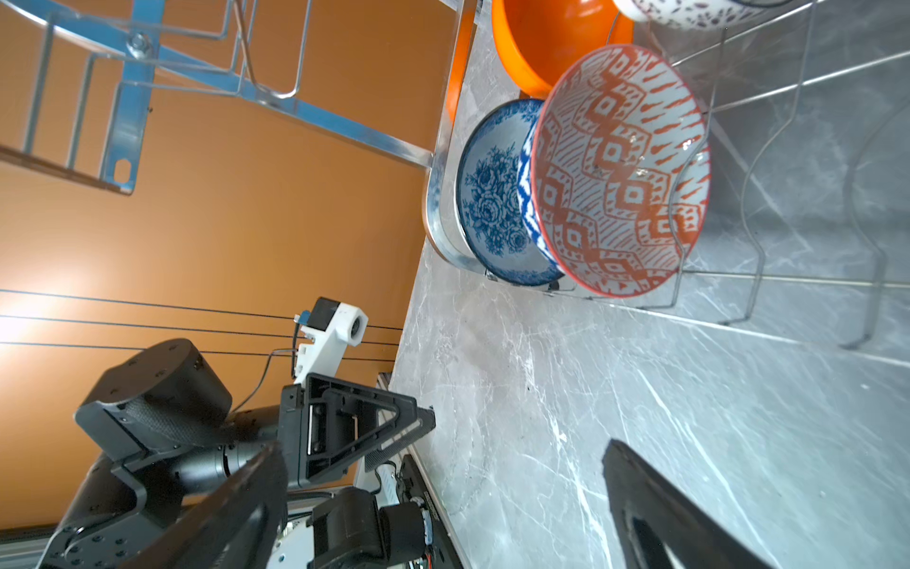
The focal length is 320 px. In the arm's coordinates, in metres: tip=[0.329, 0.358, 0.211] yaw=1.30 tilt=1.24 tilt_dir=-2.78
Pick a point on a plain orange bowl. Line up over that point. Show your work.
Plain orange bowl: pixel (545, 32)
Where the gripper would land: (732, 437)
Offset right in the picture ≈ -0.002 m
Offset up in the picture ≈ 0.264 m
Picture right, in the arm's axes = (cos(yaw), sin(yaw)) = (cos(1.30), sin(1.30)) = (0.267, 0.964)
Picture up, in the arm's axes = (-sin(yaw), cos(yaw)) = (-0.964, 0.267)
Move = offset right × picture right + offset up × picture up = -0.002 × (0.267, 0.964) + 0.264 × (-0.964, 0.267) = (-0.255, 0.069) m
Goal = tip + move = (0.329, 0.358) + (-0.255, 0.069) = (0.074, 0.427) m
Distance to move = √((-0.255)² + 0.069²) = 0.264 m
Lined up already (within 0.02 m)? 0.264 ≥ 0.02, so no
